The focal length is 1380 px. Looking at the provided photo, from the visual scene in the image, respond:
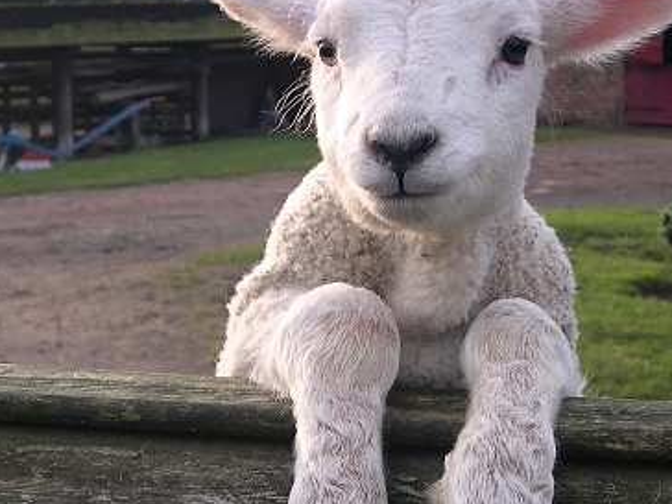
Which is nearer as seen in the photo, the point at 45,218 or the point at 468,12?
the point at 468,12

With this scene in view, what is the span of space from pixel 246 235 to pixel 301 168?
588 cm

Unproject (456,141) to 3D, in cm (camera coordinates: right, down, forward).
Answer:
(22, -20, 252)

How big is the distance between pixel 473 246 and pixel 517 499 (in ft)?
3.32

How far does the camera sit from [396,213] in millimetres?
2561

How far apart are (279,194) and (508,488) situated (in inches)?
586

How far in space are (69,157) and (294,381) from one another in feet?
64.7

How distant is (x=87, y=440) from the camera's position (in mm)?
2359

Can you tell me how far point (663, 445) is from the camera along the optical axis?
85.1 inches

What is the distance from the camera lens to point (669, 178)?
1896 cm

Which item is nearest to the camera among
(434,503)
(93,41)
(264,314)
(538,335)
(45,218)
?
(434,503)

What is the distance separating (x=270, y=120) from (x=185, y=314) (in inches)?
719

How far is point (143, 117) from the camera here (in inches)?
1015

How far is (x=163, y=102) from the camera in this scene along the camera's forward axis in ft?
84.0

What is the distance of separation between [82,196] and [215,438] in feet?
49.2

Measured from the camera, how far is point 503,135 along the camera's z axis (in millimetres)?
2698

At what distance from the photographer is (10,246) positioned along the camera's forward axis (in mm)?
13413

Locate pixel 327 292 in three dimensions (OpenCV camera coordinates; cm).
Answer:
(-2, 8, 272)

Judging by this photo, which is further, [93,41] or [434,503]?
[93,41]

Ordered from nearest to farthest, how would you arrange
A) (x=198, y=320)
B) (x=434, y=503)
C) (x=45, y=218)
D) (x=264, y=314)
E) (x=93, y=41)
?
(x=434, y=503), (x=264, y=314), (x=198, y=320), (x=45, y=218), (x=93, y=41)

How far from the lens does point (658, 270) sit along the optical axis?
1147 cm

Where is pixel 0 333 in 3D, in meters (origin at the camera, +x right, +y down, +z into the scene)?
(-2.34, 0.57, 9.67)
